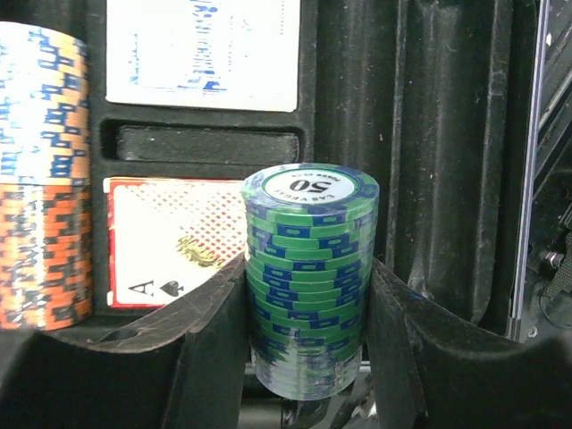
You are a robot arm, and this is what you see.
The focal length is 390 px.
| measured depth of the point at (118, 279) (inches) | 7.8 |
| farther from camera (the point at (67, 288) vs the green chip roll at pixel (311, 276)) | point at (67, 288) |
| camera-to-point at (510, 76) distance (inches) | 7.2 |
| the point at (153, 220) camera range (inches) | 7.7 |
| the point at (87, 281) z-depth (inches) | 7.7 |
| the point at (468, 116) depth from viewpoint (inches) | 7.9 |
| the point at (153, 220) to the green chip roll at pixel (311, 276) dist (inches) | 4.6 |
